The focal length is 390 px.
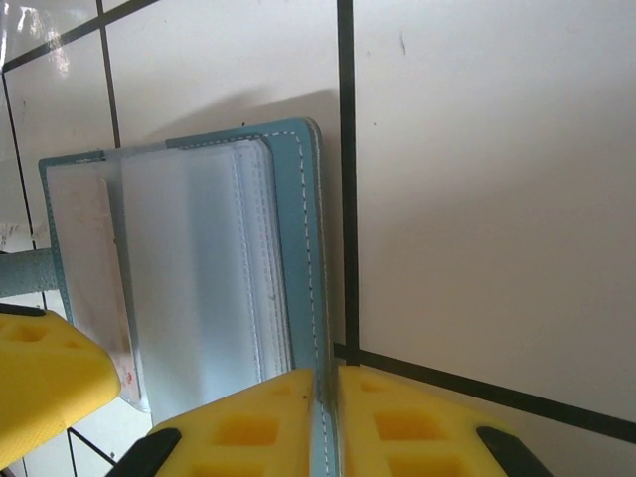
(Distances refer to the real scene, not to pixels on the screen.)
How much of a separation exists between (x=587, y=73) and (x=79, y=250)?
6.64 inches

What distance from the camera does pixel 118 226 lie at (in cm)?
13.2

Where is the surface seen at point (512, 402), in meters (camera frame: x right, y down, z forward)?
(0.039, 0.032, 0.078)

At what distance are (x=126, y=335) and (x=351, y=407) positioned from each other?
106 mm

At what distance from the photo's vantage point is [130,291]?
0.445 feet

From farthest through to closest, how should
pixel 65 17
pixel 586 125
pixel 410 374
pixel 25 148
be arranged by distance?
1. pixel 25 148
2. pixel 65 17
3. pixel 410 374
4. pixel 586 125

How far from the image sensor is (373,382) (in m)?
0.08

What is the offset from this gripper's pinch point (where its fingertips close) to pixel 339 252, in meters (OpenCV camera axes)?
(0.003, -0.032, 0.002)

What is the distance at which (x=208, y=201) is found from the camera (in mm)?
101

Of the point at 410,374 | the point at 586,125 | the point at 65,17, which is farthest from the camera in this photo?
the point at 65,17

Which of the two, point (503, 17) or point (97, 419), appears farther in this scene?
point (97, 419)

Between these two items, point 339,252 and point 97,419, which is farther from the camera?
point 97,419

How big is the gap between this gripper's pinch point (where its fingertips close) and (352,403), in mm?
22

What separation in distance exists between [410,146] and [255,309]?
0.177 feet

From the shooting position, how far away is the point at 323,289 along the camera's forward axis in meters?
0.09

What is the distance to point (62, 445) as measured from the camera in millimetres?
244

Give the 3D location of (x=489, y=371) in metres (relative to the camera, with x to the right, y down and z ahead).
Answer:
(0.035, 0.026, 0.079)

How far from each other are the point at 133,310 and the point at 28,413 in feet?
0.13

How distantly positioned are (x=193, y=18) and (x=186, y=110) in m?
0.03

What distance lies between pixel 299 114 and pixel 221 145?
0.067ft

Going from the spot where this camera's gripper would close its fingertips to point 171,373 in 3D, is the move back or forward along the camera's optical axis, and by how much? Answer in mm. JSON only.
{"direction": "forward", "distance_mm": 37}

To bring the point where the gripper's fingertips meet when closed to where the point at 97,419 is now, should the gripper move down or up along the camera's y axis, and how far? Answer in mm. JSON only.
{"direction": "down", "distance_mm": 58}

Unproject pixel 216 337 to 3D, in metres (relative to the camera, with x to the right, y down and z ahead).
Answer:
(-0.029, 0.027, 0.111)

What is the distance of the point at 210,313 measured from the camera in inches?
4.36

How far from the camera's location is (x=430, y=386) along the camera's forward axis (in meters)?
0.09

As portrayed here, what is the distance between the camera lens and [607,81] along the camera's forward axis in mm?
60

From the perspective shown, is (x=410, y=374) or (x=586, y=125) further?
(x=410, y=374)
